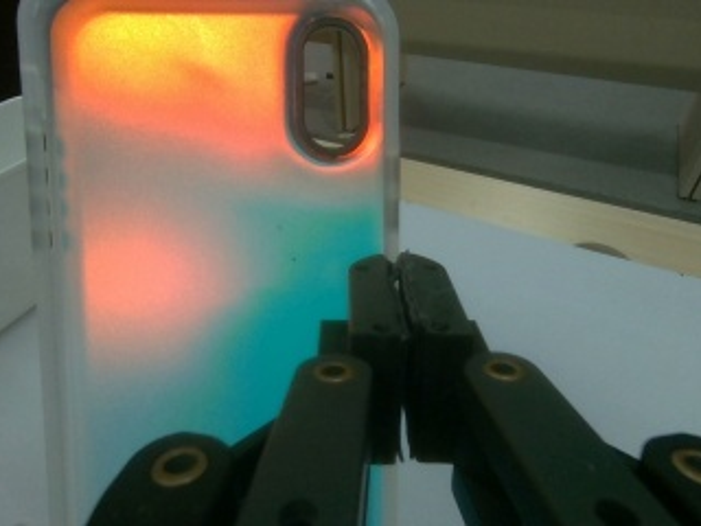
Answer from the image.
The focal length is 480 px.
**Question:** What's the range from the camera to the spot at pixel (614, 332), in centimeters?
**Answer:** 29 centimeters

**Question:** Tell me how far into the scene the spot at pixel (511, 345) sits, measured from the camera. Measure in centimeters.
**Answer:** 28 centimeters

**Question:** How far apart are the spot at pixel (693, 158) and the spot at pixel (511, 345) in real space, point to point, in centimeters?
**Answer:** 160 centimeters

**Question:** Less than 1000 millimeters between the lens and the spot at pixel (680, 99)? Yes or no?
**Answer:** no

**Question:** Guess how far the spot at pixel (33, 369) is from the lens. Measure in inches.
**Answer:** 11 inches

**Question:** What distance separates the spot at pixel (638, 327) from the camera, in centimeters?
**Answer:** 29 centimeters

